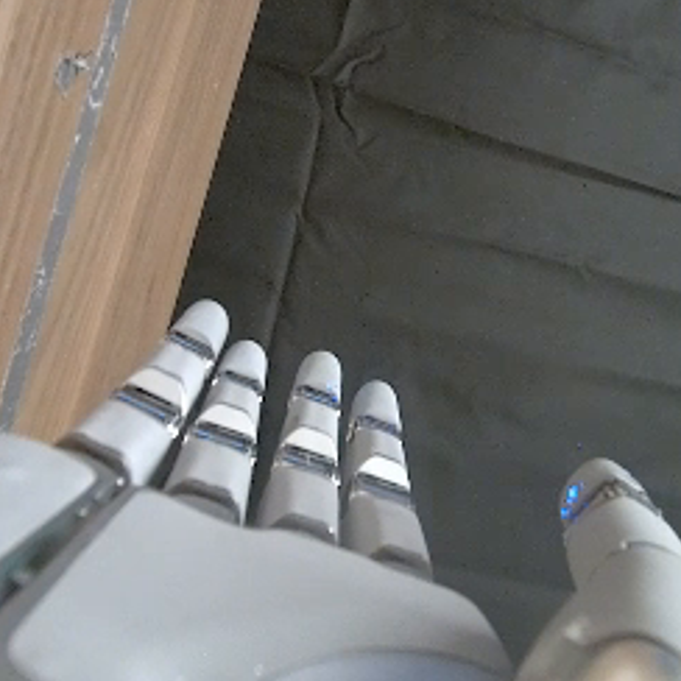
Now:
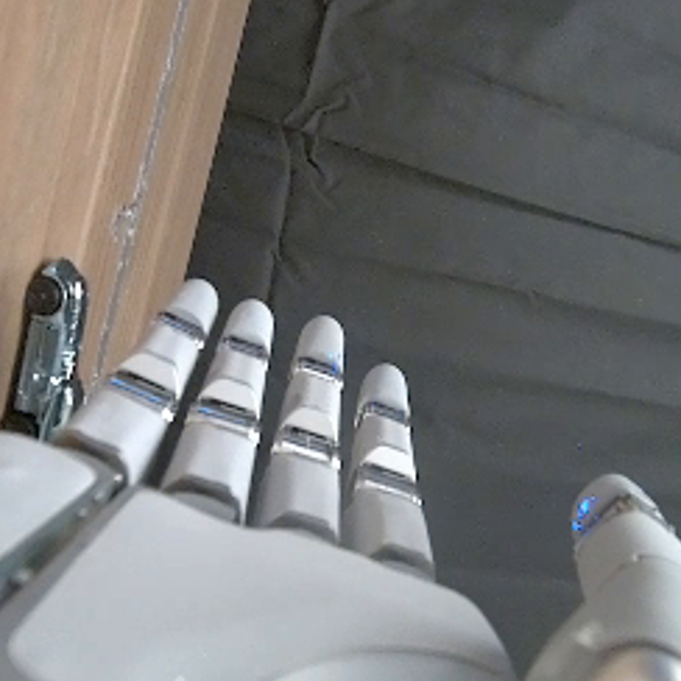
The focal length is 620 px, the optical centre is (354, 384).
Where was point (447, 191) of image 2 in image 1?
[493, 151]
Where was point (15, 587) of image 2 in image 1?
on the gripper
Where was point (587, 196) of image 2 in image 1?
[654, 160]
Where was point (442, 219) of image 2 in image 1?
[486, 182]
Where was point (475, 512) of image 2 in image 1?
[517, 516]
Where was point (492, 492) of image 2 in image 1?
[537, 494]
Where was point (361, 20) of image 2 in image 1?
out of view
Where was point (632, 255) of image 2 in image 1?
out of view
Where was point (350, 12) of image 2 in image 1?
out of view
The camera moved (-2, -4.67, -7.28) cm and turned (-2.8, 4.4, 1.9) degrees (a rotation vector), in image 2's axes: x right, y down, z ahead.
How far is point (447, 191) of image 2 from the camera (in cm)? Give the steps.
Match in image 1: (493, 151)
Lens distortion: small, but non-square pixels can throw off triangulation
Depth by eye ≈ 65.8 cm
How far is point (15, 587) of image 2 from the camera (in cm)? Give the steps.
Match in image 1: it moves with the camera, so can't triangulate
Depth by eye ≈ 6.1 cm
